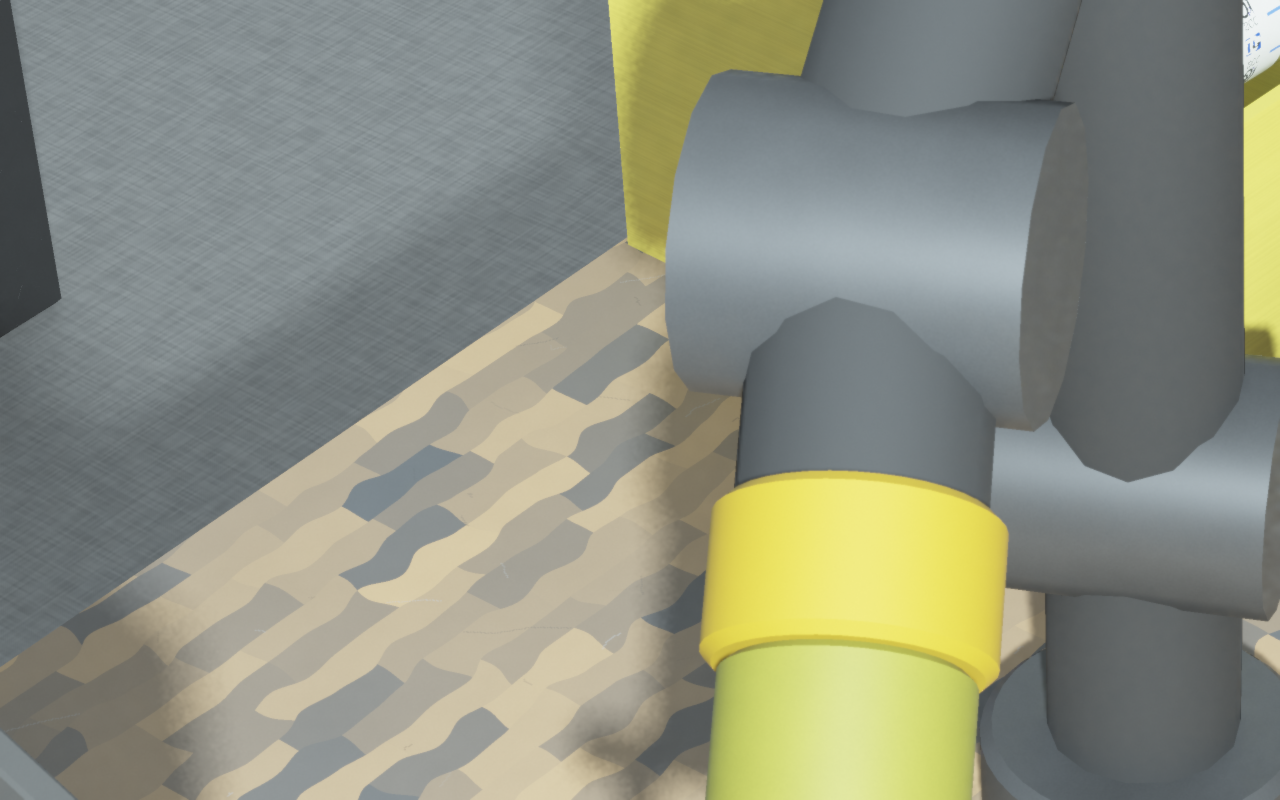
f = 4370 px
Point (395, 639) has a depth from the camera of 1.56 m.
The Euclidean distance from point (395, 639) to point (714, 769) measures 0.52 m.
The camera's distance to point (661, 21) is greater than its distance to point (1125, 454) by 0.34 m.
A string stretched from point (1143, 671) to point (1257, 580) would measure 0.06 m.
